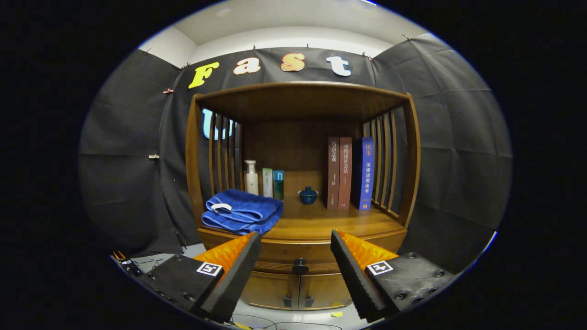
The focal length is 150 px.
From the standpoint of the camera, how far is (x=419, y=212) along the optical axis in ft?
2.141

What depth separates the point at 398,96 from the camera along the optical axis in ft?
0.833

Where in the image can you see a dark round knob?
(300, 265)

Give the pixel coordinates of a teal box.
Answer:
[278, 184]

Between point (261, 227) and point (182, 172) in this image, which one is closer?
point (261, 227)

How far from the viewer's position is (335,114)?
1.608 ft

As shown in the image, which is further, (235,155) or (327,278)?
(235,155)

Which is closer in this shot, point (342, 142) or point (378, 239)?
point (378, 239)

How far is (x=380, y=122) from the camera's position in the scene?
0.459 metres

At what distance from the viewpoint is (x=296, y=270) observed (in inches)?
9.83

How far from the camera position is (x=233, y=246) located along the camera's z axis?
10.3 centimetres

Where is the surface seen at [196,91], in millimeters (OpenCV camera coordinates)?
(-880, -805, 899)

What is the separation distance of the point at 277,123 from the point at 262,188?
0.320 metres

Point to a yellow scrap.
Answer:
(336, 314)

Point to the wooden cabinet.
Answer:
[300,114]

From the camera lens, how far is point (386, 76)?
0.825m

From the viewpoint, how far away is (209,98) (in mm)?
282

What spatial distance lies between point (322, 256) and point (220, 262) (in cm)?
27.4

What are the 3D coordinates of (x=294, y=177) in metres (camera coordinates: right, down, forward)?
(-0.012, 0.028, 0.643)

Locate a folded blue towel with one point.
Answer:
(242, 211)

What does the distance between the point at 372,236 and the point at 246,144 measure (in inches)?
24.09

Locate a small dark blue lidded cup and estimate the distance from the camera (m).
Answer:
(308, 195), 0.518 m

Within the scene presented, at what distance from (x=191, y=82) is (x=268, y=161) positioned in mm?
1269
